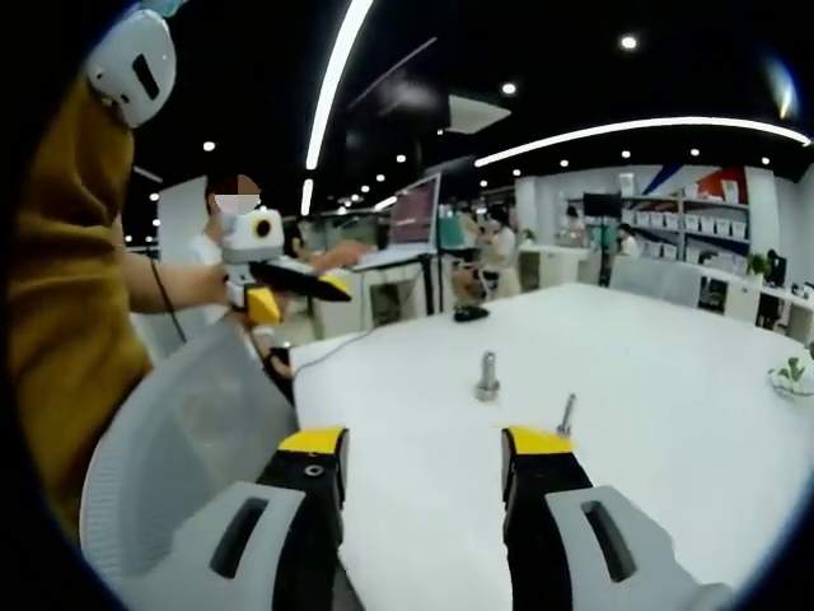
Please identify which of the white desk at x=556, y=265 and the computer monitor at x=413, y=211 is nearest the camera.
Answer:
Of the two, the white desk at x=556, y=265 and the computer monitor at x=413, y=211, the one nearest the camera is the computer monitor.
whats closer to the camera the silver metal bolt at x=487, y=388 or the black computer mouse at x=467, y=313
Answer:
Of the two, the silver metal bolt at x=487, y=388 and the black computer mouse at x=467, y=313, the one nearest the camera is the silver metal bolt.
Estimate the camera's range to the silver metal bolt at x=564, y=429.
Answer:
From where the picture was taken, the silver metal bolt at x=564, y=429 is about 10.1 inches away.
